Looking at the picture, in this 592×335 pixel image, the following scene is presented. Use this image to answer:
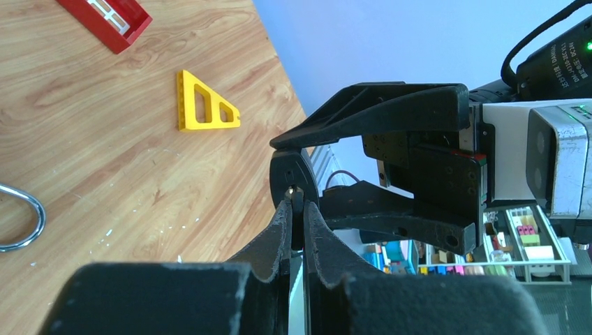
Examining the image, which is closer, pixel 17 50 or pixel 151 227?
pixel 17 50

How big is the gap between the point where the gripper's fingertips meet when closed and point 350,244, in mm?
809

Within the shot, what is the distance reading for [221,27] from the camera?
0.59 metres

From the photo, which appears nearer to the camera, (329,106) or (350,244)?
(329,106)

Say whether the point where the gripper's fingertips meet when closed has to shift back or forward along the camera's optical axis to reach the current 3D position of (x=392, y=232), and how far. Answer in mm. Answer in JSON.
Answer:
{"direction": "forward", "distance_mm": 59}

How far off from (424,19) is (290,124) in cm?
38.6

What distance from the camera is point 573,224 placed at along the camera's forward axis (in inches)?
5.03

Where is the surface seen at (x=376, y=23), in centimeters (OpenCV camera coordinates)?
(17.7, -34.5, 70.5)

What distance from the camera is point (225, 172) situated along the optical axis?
51.8 cm

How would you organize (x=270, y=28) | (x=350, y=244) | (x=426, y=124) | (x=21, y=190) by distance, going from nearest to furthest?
(x=426, y=124)
(x=21, y=190)
(x=270, y=28)
(x=350, y=244)

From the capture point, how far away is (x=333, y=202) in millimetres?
233

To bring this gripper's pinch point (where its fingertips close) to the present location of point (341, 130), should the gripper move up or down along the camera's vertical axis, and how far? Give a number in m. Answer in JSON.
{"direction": "up", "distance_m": 0.042}

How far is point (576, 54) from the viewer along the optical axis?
0.558 ft

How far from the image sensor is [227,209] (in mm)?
503

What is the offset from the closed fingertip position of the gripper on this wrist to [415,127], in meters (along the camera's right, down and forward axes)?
(0.066, -0.042, 0.021)

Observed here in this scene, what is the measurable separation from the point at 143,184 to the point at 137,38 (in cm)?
20.8

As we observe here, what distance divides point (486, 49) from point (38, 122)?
0.80m

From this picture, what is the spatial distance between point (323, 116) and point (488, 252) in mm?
4790

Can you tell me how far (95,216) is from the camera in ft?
1.07

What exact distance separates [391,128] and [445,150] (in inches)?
1.53

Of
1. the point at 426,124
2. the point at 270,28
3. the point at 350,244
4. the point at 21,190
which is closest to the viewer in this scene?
the point at 426,124

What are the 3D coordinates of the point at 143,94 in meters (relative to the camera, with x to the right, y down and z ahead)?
(-0.215, -0.103, 0.408)

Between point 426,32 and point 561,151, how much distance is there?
2.208 feet

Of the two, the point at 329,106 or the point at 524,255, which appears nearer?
the point at 329,106

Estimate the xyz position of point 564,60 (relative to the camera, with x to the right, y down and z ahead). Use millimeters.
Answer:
(155, -65, 176)

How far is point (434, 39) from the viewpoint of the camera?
2.259ft

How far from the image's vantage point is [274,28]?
776mm
